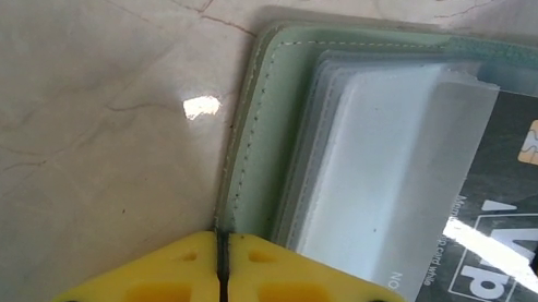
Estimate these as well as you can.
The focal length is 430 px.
Query: In which vertical direction, as seen in the image, should the gripper move to get farther from the sage-green card holder at (285, 105)?
Result: down
Query: Locate the sage-green card holder at (285, 105) first; is the dark grey credit card at (522, 193) on its left or right side in the image?
Result: right
